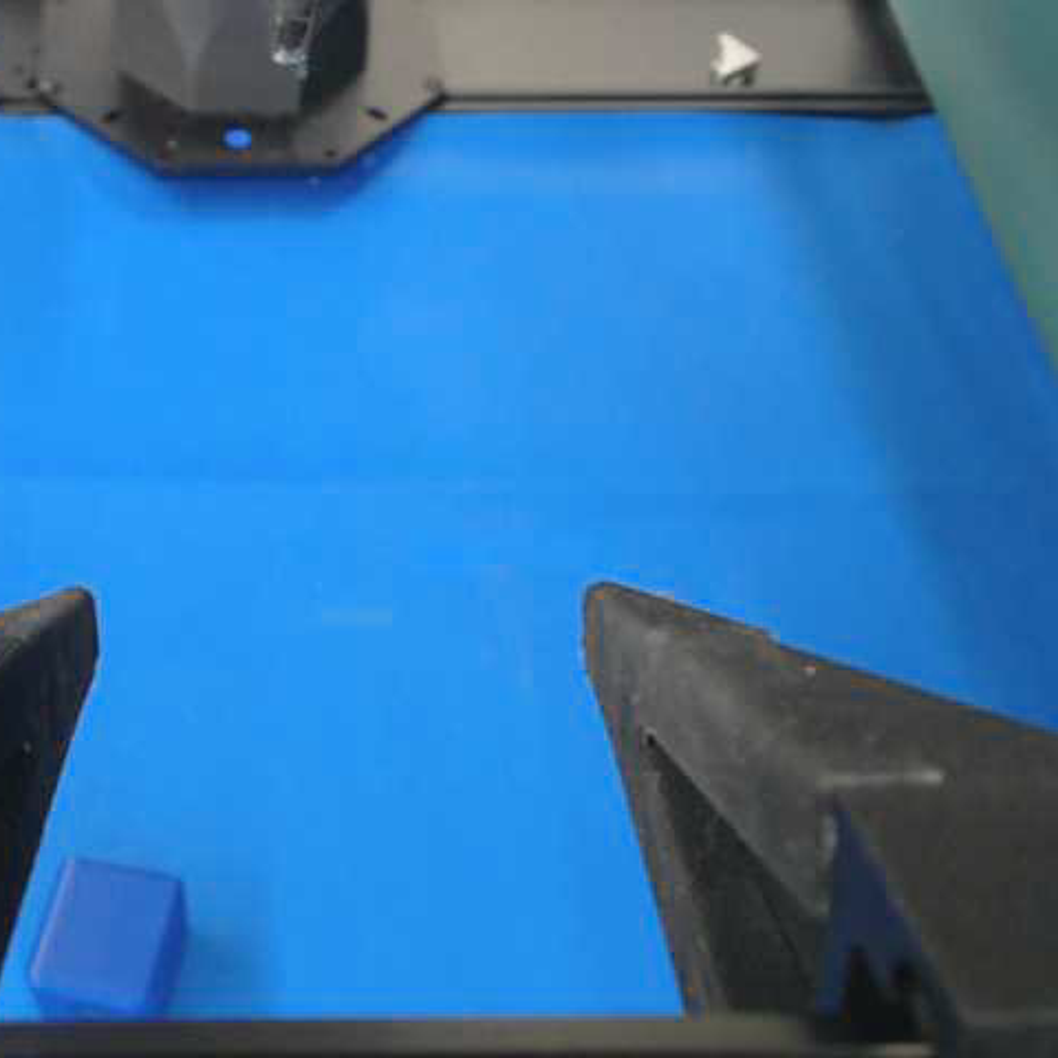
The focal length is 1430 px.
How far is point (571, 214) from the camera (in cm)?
66.4
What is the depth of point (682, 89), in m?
0.718
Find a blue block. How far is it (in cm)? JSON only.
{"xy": [115, 926], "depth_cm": 41.6}
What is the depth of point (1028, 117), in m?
0.649
